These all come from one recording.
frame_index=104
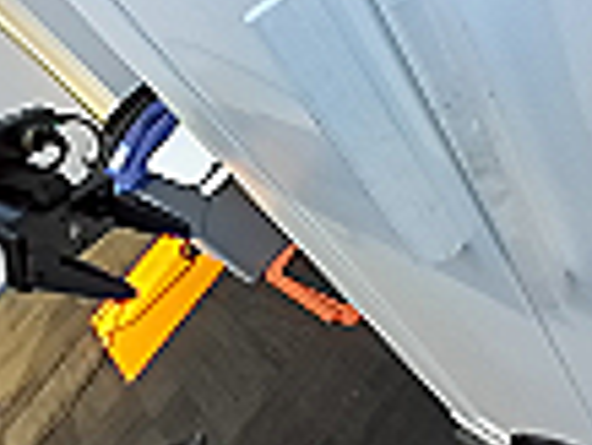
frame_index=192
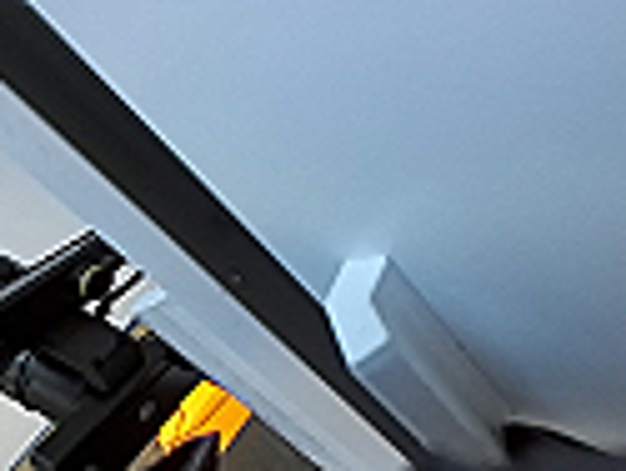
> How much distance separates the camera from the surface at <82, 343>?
Its depth is about 209 millimeters.
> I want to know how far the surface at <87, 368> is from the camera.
205 millimeters or so.
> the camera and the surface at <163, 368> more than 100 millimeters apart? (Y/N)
Y
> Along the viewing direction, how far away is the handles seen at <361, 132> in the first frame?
It's 256 millimeters away.
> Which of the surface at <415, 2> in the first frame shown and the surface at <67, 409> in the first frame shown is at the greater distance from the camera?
I'd go with the surface at <67, 409> in the first frame shown.
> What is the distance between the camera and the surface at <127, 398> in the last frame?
The camera is 209 millimeters from the surface at <127, 398> in the last frame.
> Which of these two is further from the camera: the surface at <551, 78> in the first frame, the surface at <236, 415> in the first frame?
The surface at <236, 415> in the first frame, by depth.
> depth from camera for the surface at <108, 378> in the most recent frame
Maybe 207 millimeters.
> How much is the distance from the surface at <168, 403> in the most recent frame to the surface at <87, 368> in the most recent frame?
They're about 46 millimeters apart.
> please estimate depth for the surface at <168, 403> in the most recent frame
Maybe 228 millimeters.
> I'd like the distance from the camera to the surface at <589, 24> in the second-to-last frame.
Roughly 148 millimeters from the viewpoint.
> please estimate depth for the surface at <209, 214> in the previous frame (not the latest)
I'd estimate 1619 millimeters.
